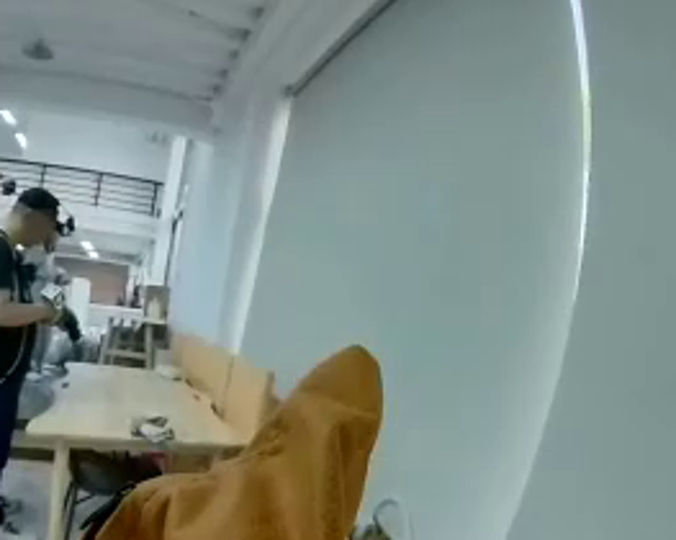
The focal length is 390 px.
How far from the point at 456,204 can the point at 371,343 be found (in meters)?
0.482

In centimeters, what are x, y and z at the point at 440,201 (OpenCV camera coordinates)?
(28.7, -19.4, 114.2)

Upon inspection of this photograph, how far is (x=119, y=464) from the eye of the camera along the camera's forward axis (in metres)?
1.282

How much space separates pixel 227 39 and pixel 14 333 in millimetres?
2100

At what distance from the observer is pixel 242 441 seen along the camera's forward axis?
1296 mm

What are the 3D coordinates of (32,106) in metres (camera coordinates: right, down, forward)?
(-2.144, -1.377, 2.397)

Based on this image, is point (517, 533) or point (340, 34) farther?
point (340, 34)

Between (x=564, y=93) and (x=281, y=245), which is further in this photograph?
(x=281, y=245)

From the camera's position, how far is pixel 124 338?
3.165m

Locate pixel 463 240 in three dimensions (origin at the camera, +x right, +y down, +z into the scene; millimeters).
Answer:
(322, -82, 1036)

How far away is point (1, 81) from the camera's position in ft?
7.313

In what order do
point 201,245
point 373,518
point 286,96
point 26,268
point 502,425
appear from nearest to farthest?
point 502,425
point 373,518
point 26,268
point 286,96
point 201,245

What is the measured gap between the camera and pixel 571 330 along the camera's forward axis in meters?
0.723

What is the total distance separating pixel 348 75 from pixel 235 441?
162.5cm

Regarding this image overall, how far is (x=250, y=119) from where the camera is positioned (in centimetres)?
232.8

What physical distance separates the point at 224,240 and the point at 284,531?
2324 millimetres

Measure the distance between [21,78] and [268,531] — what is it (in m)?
3.508

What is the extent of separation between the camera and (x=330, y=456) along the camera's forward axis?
94 mm

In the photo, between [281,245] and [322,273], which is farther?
[281,245]

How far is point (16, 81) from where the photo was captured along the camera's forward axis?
228.6cm

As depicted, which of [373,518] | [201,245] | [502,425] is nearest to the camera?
[502,425]

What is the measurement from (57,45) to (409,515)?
3.148 metres

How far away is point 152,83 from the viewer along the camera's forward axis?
272.4 centimetres
